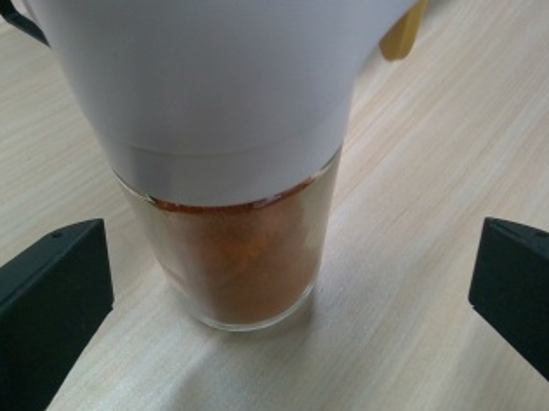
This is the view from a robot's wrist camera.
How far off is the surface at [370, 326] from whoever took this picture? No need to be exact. 7 inches
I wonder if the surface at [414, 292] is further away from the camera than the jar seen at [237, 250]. yes
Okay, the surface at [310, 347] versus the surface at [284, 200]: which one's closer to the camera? the surface at [284, 200]
